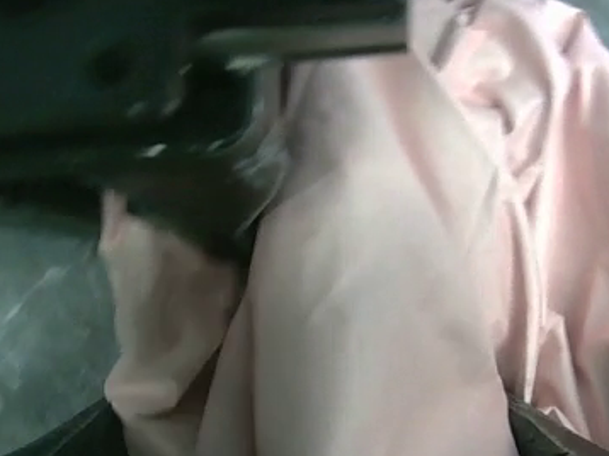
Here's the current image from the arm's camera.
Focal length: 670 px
* **left or right the pink fabric at pixel 500,223:** right
* **the pink fabric at pixel 500,223 range from camera:** 12.5 centimetres
